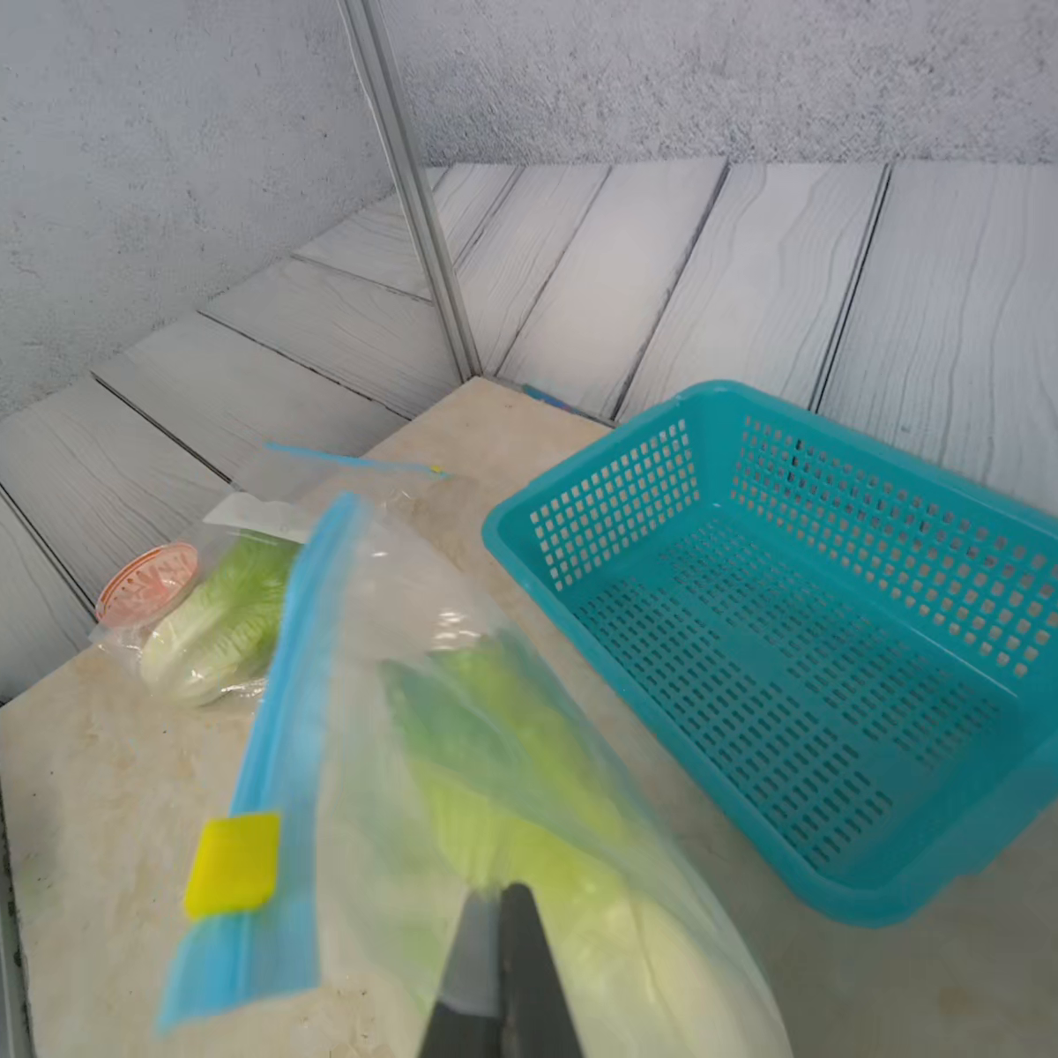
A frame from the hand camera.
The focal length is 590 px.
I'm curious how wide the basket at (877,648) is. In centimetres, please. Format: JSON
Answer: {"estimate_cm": 23.9}
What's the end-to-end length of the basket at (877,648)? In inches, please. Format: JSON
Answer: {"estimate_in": 13.6}
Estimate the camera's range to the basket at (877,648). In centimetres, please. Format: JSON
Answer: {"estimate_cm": 41.2}
